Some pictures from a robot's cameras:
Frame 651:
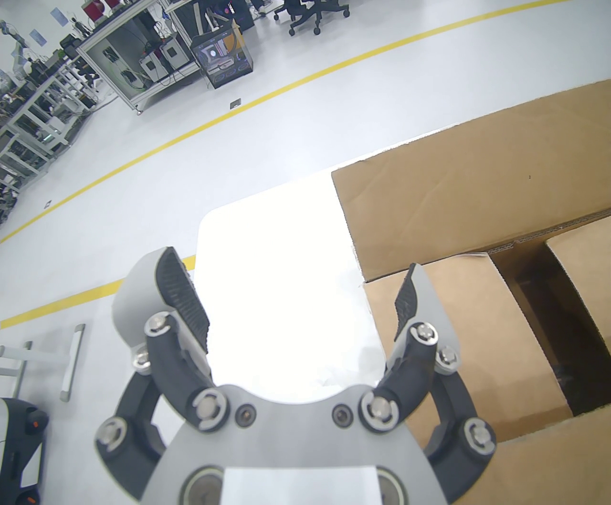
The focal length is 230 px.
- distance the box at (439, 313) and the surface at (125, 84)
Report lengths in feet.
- Approx. 13.2 feet
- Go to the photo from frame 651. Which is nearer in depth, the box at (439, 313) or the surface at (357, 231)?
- The box at (439, 313)
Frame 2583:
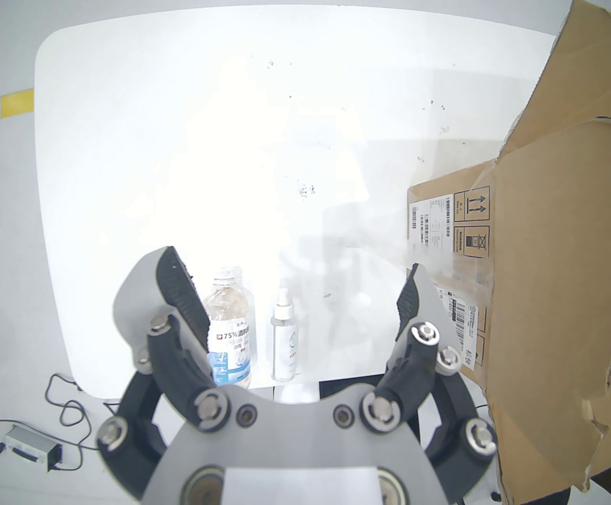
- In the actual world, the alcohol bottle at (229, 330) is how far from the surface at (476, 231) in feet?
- Approx. 1.0 feet
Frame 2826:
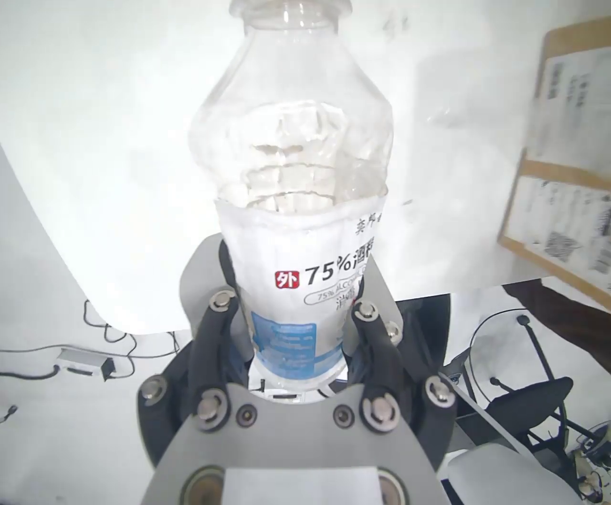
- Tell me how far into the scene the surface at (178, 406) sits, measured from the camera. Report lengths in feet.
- Approx. 0.2 feet
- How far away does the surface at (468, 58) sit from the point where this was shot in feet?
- Approx. 0.7 feet
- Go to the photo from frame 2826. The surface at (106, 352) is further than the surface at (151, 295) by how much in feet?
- Approx. 2.8 feet
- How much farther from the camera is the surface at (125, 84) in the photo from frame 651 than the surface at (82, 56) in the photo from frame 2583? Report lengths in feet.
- 7.7 feet
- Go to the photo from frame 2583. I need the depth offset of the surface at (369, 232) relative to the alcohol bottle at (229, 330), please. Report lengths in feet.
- Approx. 0.2 feet
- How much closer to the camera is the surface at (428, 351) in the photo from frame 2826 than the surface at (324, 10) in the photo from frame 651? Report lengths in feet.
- 4.9 feet
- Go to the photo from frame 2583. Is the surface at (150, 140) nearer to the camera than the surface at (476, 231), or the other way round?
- The surface at (476, 231)
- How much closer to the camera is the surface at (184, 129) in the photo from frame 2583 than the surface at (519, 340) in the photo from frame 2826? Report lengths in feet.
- 3.4 feet
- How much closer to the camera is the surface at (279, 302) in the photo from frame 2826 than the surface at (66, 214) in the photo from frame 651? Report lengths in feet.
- 7.3 feet
